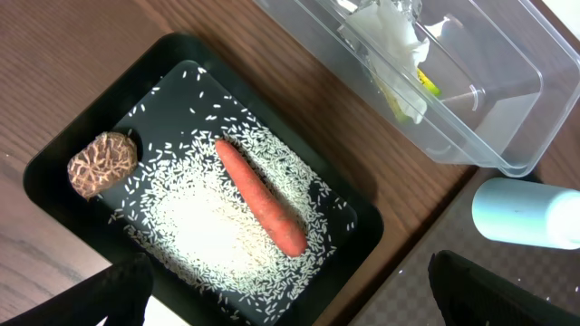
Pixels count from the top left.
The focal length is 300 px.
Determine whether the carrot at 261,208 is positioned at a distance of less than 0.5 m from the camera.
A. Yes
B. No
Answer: A.
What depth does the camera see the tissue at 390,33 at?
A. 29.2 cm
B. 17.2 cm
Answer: A.
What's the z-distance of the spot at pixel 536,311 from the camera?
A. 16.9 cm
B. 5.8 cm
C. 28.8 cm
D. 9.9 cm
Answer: B.
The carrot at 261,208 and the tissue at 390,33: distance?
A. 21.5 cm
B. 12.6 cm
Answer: A.
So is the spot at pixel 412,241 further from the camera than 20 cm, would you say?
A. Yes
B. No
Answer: A.
